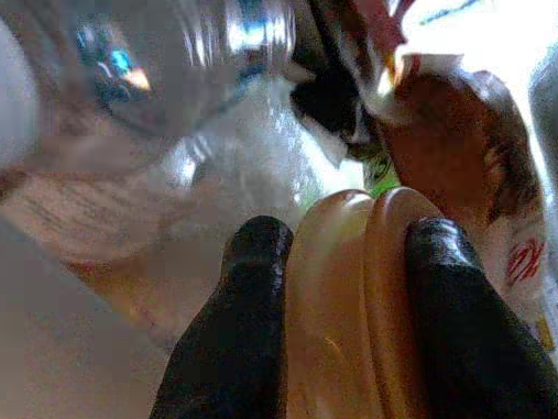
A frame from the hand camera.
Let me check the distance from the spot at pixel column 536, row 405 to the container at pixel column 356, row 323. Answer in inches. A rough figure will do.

Roughly 1 in

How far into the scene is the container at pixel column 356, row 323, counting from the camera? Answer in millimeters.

Roughly 72 mm

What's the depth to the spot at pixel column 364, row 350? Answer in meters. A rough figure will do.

Roughly 0.07 m

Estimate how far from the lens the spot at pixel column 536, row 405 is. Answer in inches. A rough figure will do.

Roughly 2 in

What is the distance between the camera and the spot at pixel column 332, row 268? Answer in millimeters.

Roughly 82 mm

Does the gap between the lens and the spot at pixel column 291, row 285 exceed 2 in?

Yep

